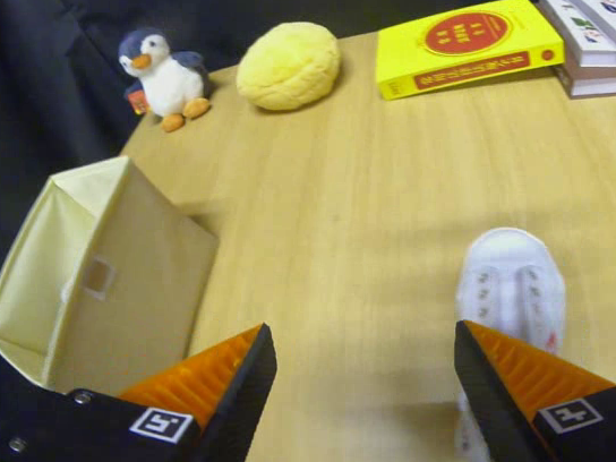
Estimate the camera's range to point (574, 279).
276 mm
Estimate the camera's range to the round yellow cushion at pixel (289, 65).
480 mm
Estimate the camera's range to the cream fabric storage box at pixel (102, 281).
306 mm
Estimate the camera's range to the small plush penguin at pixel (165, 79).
605 mm
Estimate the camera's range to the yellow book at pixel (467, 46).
409 mm
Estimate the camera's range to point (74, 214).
445 mm
